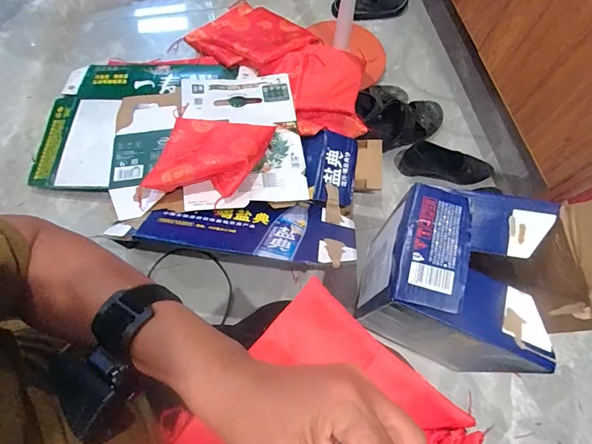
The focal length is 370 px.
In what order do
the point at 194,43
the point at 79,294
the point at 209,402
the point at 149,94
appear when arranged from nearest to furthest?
the point at 209,402, the point at 79,294, the point at 149,94, the point at 194,43

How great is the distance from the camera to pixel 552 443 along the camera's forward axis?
0.72 metres

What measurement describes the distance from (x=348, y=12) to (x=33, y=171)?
0.83 metres

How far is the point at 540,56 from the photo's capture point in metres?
0.72

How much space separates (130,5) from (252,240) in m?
0.80

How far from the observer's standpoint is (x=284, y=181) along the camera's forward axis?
31.17 inches

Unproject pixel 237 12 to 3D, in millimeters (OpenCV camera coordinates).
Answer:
(-162, -589, 1031)

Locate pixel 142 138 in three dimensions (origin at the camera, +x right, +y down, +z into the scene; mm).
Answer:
(-338, -186, 824)

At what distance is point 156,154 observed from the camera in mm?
800

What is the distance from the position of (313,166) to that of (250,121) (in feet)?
0.58

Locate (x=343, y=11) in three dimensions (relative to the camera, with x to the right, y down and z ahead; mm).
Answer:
(117, -514, 888)

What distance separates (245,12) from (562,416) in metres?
1.24

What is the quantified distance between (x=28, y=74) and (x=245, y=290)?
2.493 ft

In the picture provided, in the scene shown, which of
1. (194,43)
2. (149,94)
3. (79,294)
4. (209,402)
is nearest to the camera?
(209,402)

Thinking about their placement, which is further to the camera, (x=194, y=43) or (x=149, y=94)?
(x=194, y=43)

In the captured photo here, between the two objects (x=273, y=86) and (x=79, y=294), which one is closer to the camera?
(x=79, y=294)

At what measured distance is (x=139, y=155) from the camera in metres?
0.80

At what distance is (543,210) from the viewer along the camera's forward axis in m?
0.57

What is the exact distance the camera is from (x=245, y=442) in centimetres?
20.1

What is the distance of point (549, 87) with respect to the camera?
2.325ft

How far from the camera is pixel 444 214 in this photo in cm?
55.0

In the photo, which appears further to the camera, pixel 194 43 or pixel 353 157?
pixel 194 43

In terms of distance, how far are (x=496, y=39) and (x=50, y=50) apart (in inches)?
42.44
